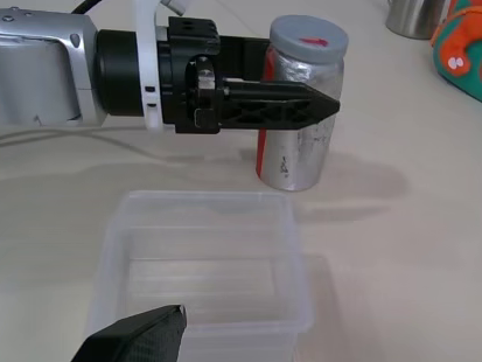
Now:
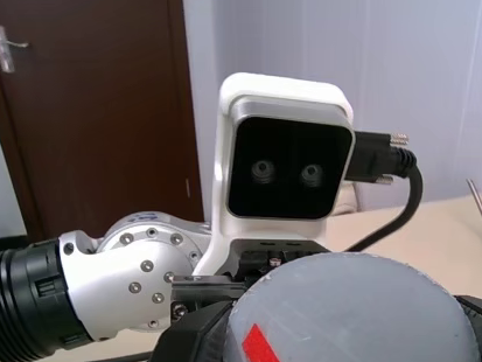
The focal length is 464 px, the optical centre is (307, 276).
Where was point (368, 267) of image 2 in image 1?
moved
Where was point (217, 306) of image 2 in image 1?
on the gripper
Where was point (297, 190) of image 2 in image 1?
out of view
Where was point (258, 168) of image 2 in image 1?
out of view
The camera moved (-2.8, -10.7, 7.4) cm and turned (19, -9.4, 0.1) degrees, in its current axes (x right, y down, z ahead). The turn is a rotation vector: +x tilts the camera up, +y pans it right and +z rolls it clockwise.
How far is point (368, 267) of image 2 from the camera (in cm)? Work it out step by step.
Match in image 1: it moved, so can't triangulate
Estimated depth ≈ 9.8 cm
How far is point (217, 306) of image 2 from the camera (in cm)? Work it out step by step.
Match in image 1: it moves with the camera, so can't triangulate
Estimated depth ≈ 9.3 cm
